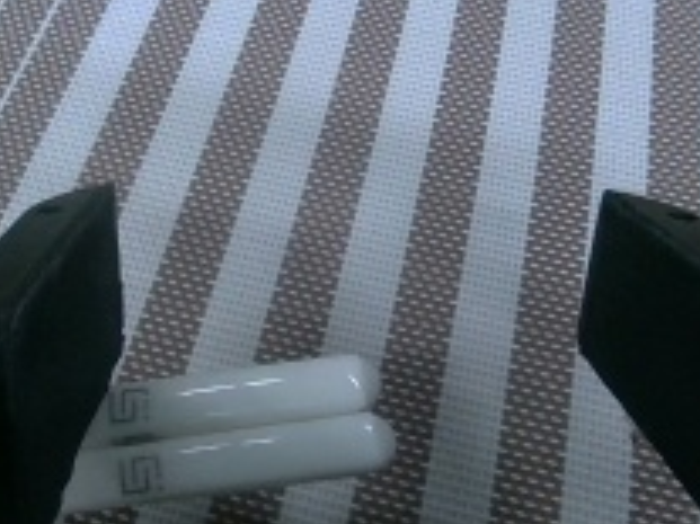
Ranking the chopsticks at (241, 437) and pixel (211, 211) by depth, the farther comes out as pixel (211, 211).
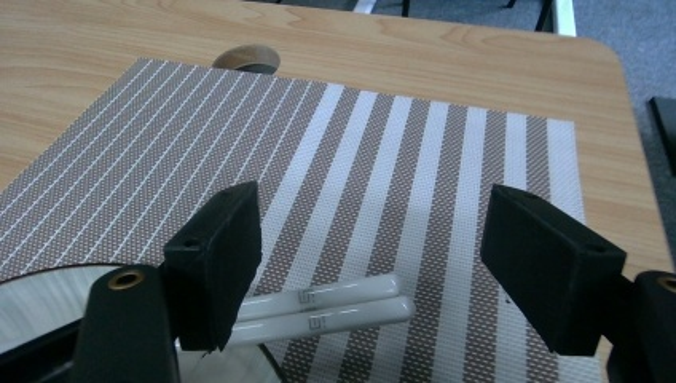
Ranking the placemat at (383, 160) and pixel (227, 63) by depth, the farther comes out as pixel (227, 63).
